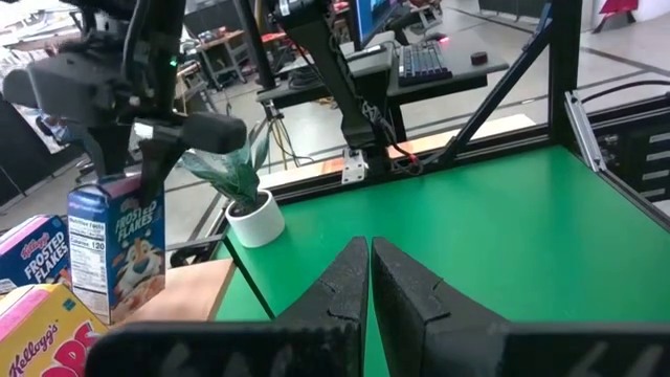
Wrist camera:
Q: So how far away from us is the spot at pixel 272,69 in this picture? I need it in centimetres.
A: The depth is 118.2cm.
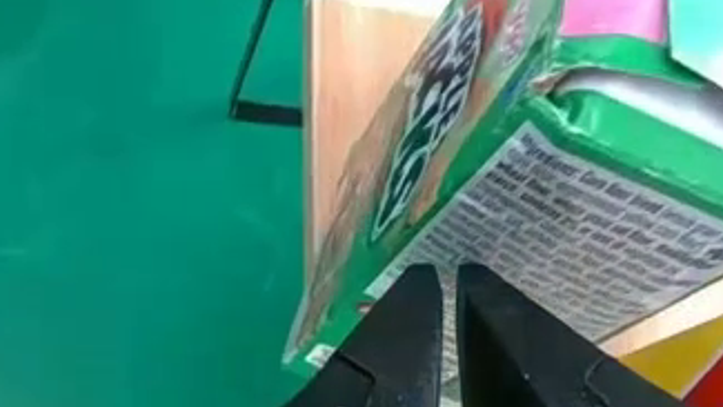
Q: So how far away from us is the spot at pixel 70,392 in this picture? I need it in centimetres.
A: The depth is 29.8cm.
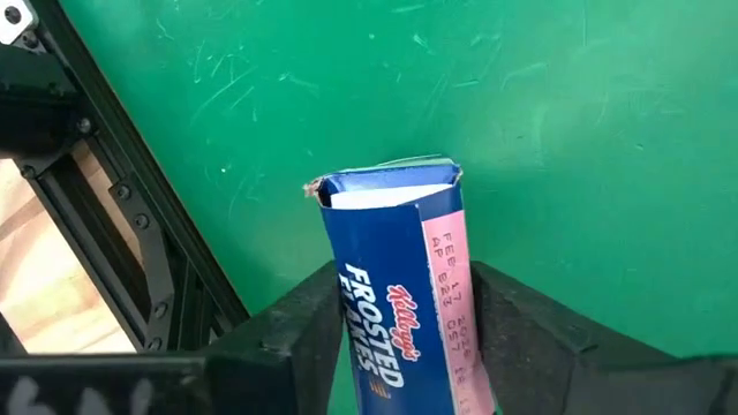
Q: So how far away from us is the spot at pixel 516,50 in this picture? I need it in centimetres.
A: The depth is 19.0cm.
